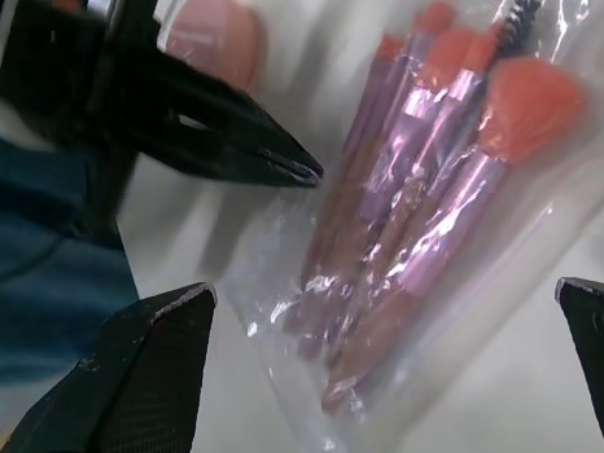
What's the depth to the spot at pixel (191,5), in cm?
Looks like 23.9 cm.

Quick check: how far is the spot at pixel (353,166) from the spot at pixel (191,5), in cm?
~13.0 cm

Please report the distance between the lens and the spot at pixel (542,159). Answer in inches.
About 4.6 in.

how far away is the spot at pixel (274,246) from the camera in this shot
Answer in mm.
Somewhere near 192 mm.

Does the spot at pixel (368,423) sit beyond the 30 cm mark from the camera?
nope

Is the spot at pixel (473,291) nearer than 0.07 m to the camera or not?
nope

